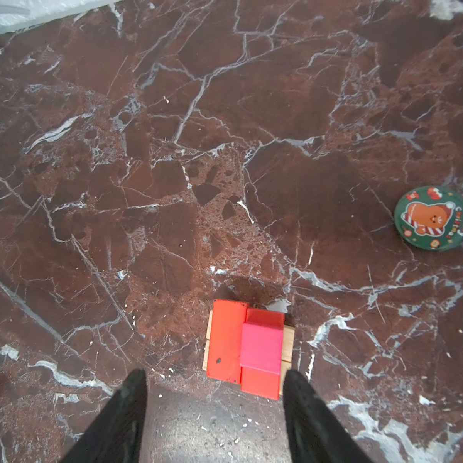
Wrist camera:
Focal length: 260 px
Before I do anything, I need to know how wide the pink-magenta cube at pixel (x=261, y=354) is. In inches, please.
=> 1.1 in
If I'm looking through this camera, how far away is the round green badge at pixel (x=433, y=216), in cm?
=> 20.4 cm
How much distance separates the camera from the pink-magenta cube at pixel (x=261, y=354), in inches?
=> 7.6 in
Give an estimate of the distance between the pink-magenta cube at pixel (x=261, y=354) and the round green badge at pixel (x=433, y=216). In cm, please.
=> 16.8 cm
